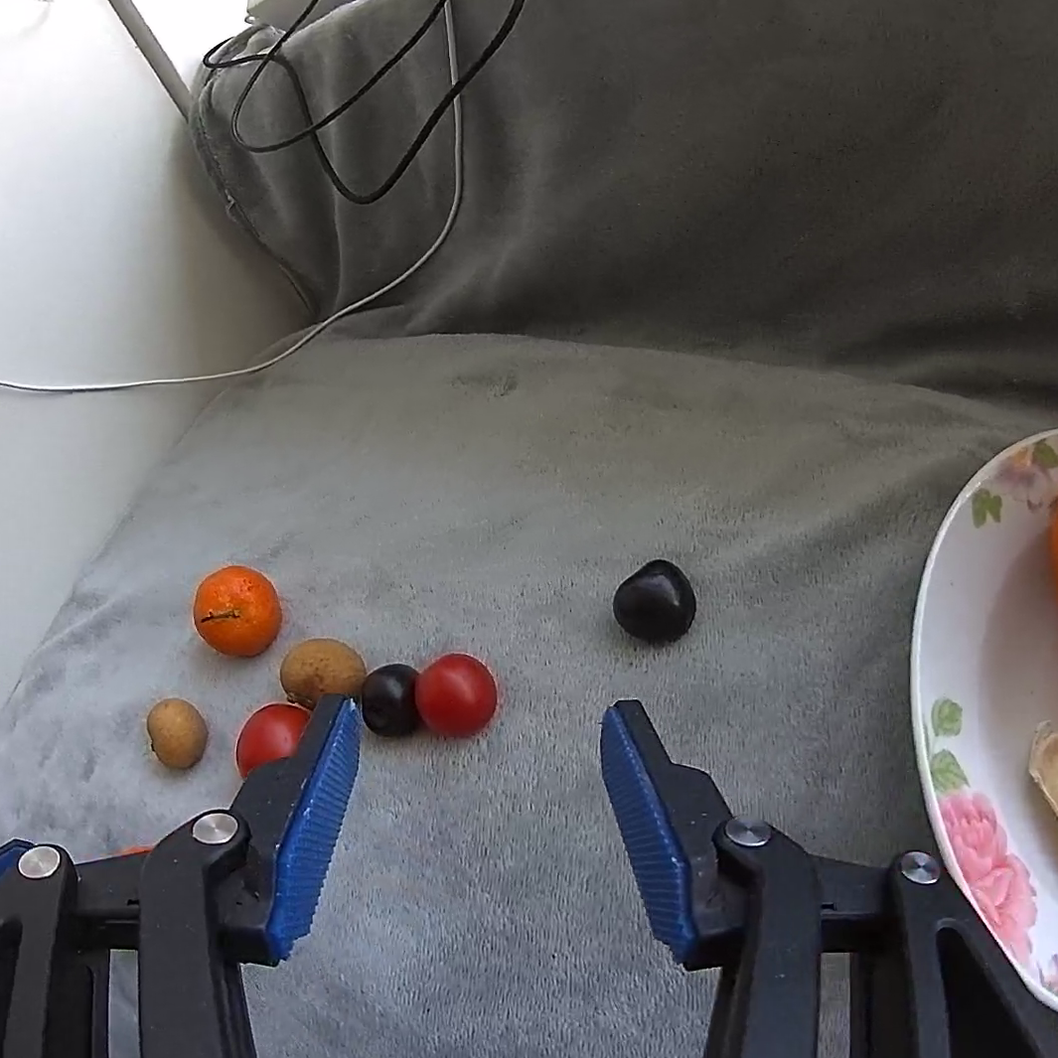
Prompt: Measured side to side, is the lone plum near <654, 599> larger than 0.5 in? Return a boolean.
Response: true

Prompt: Would you say the floral plate near <968, 725> or the red tomato near <457, 692> is farther from the camera? Tell me briefly.
Response: That would be the red tomato.

Prompt: Between the lone plum near <654, 599> and the floral plate near <968, 725>, what's the distance? Report lengths in inches. Tell me briefly.
Response: approx 3.9 in

